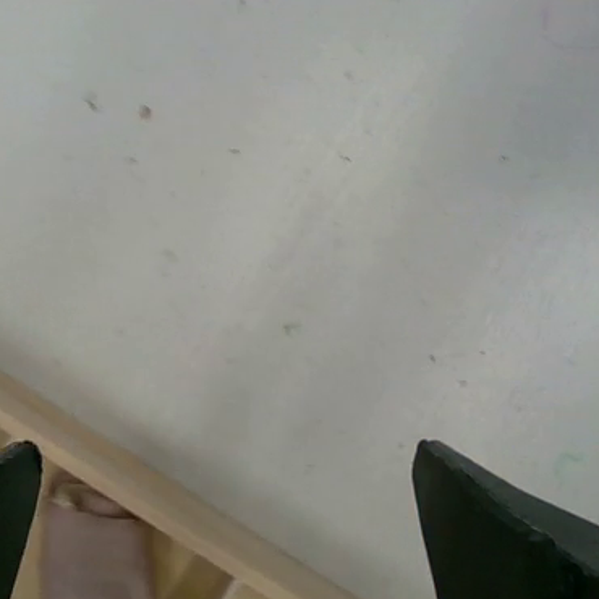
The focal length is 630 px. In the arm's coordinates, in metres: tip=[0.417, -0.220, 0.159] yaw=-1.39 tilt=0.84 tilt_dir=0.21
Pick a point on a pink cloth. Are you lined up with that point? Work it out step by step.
Pink cloth: at (96, 583)
Spot straight below the gripper: (250, 398)
Error right in the image ≈ -0.063 m
Error up in the image ≈ -0.077 m
Image right, in the arm's axes = (cos(yaw), sin(yaw)) = (cos(-1.39), sin(-1.39)) = (0.180, -0.984)
Image up, in the arm's axes = (-sin(yaw), cos(yaw)) = (0.984, 0.180)
Move = error right × image right + error up × image up = -0.063 × (0.180, -0.984) + (-0.077) × (0.984, 0.180) = (-0.087, 0.048) m
New position = tip + move = (0.417, -0.220) + (-0.087, 0.048) = (0.330, -0.172) m
Distance to move = √((-0.087)² + 0.048²) = 0.099 m
Lined up (within 0.02 m)? 0.099 ≥ 0.02, so no
